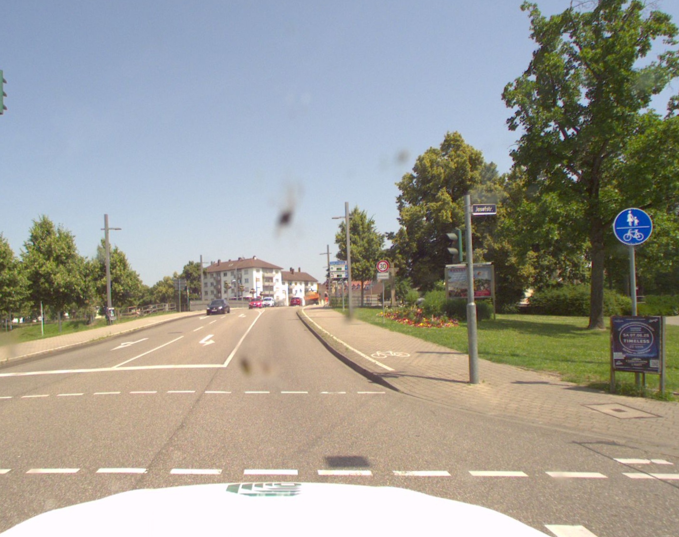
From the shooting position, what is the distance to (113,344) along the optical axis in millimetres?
18808

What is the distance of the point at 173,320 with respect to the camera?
34714 mm

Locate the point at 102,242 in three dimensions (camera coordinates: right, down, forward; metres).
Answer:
(-20.21, -2.25, 36.70)

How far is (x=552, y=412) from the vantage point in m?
7.15

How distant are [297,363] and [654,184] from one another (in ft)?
56.6

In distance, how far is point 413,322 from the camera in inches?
933

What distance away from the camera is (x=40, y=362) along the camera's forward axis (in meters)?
13.7

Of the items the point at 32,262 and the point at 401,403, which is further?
the point at 32,262

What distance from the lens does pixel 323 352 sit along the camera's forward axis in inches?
582

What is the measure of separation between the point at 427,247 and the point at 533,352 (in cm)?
3055

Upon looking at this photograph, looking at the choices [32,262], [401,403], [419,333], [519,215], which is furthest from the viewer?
[32,262]

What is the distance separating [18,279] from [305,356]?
59.4 feet

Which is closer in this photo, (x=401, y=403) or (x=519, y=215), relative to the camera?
(x=401, y=403)

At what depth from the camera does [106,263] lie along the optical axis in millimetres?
36070

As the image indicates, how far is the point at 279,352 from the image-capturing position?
1493 cm

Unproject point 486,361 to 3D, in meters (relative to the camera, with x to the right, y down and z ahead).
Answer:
(3.29, 2.16, 11.40)

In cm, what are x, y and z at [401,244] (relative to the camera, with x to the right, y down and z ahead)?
(511, -202, 4311)

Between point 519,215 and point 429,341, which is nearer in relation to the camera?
point 429,341

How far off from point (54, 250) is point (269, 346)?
20218mm

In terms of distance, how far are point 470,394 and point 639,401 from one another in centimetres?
235

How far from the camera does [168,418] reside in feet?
19.9

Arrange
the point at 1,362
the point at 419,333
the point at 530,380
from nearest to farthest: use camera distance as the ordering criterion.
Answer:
the point at 530,380 < the point at 1,362 < the point at 419,333

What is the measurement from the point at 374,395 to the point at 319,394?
3.14 ft
